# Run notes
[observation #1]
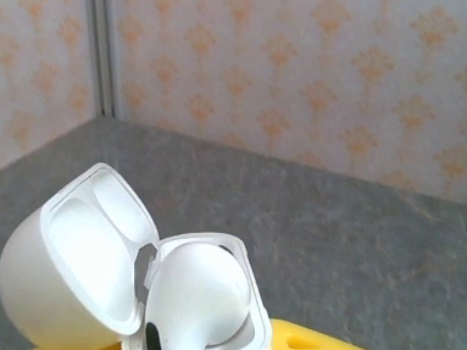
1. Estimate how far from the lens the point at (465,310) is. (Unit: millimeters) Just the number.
508
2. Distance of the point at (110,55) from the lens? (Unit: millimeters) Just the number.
875
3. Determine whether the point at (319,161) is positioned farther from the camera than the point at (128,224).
yes
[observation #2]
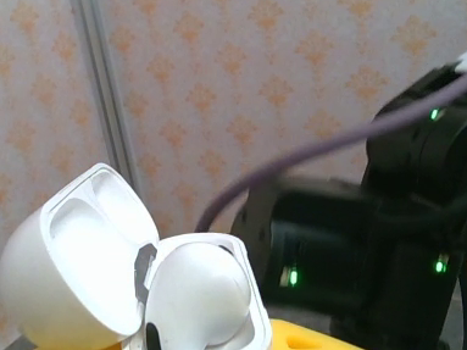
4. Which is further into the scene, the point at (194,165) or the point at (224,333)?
point at (194,165)
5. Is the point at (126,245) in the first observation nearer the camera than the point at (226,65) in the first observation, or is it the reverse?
point at (126,245) in the first observation
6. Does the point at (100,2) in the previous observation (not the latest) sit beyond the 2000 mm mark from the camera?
no
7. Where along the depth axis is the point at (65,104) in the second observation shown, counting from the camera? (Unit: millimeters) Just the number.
843
